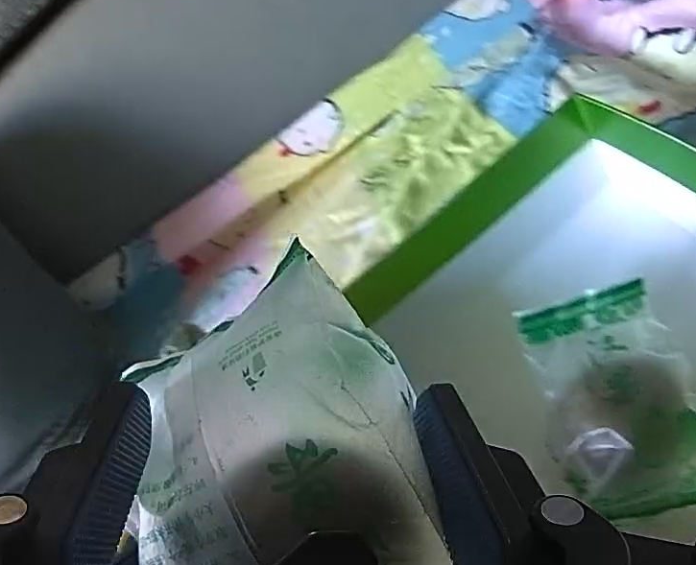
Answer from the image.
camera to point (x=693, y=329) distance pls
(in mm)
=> 256
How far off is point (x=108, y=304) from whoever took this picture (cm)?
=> 65.1
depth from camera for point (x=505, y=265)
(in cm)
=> 34.5
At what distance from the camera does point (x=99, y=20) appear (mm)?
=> 555
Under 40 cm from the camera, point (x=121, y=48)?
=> No
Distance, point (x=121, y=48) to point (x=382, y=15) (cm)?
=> 28.5
